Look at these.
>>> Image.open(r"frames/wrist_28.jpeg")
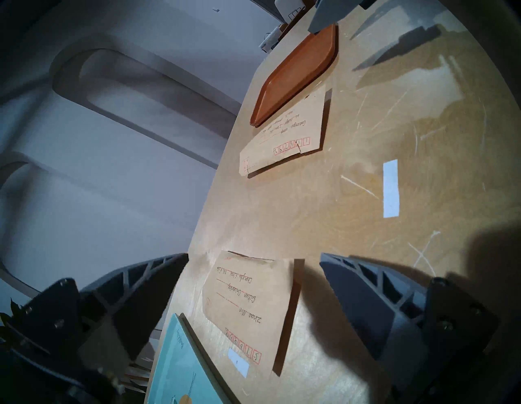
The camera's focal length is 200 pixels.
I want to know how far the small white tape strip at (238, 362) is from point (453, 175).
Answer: 24.6 centimeters
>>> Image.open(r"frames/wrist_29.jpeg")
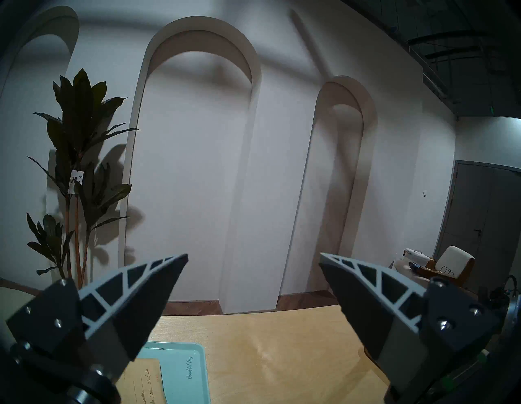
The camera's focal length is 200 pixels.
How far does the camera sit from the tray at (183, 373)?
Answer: 33.9 centimeters
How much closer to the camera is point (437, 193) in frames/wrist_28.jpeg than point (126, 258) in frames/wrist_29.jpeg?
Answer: 131.4 centimeters
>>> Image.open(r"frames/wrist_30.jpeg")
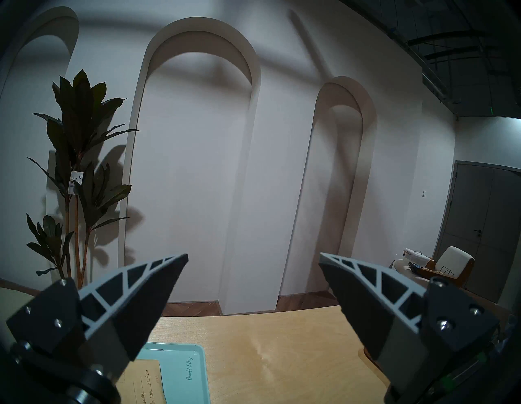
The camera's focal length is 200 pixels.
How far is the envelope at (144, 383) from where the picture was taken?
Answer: 27.6 centimeters
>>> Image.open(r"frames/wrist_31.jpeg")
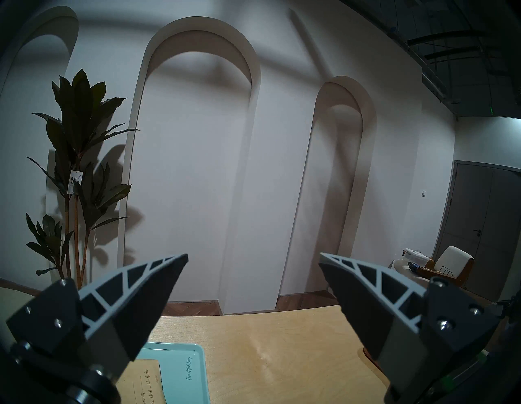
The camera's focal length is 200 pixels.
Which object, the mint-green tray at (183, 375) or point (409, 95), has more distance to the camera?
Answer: point (409, 95)
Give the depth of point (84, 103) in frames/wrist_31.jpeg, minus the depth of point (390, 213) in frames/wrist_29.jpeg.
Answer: -140.0 centimeters
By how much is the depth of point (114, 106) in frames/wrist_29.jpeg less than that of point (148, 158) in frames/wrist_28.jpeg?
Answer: 48.7 centimeters
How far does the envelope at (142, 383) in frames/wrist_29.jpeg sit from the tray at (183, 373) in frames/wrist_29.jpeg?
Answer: 8.9 centimeters
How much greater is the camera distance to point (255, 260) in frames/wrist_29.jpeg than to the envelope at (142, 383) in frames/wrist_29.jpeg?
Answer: 132.2 centimeters
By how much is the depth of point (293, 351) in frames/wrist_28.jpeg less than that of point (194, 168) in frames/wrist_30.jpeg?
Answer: 134.8 centimeters
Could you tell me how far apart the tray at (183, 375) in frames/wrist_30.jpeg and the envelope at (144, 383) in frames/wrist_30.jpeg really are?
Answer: 8.2 centimeters
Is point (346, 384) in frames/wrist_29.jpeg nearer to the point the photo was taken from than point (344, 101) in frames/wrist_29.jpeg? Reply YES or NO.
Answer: YES
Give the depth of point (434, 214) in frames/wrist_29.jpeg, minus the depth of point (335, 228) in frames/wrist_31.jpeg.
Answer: 87.0 centimeters
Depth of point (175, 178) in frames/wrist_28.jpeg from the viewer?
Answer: 143.7 centimeters
